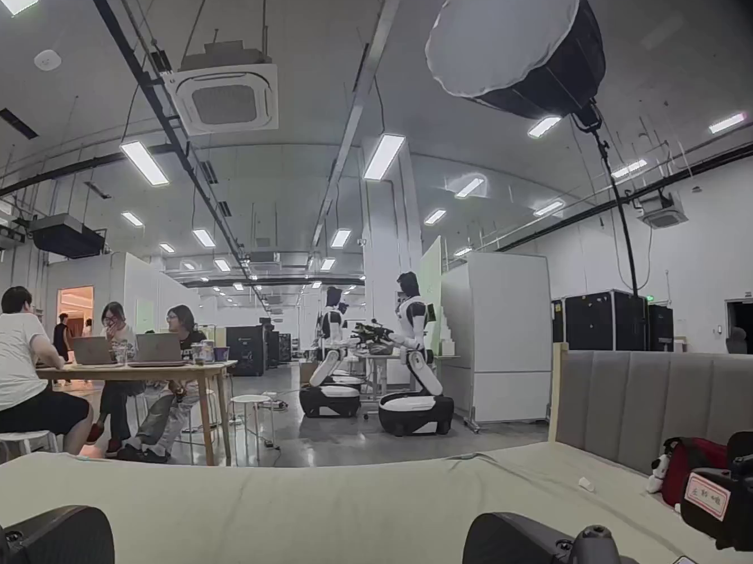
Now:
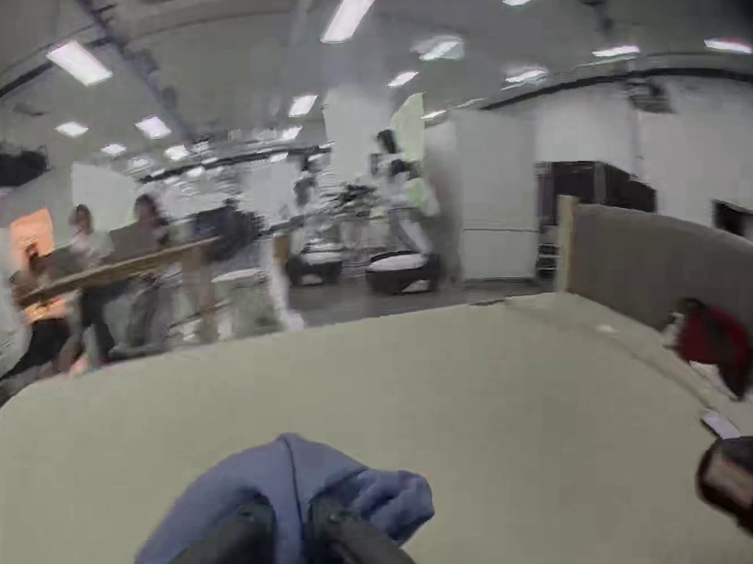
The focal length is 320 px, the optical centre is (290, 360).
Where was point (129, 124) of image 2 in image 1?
[183, 229]
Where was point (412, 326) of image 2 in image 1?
[379, 478]
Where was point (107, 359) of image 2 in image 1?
[117, 449]
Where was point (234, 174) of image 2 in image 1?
[275, 294]
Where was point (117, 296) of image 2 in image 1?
[138, 392]
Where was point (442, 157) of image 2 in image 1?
[458, 300]
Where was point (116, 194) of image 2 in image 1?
[161, 292]
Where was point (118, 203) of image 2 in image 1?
[161, 301]
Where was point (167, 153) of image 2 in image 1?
[216, 263]
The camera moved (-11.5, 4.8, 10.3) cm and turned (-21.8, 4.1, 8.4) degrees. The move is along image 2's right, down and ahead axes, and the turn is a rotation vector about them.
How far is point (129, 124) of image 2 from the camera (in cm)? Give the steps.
In image 1: (183, 229)
Lens distortion: too large to triangulate
Depth: about 557.0 cm
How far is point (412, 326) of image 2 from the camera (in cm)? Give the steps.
In image 1: (379, 478)
Lens distortion: too large to triangulate
Depth: about 80.7 cm
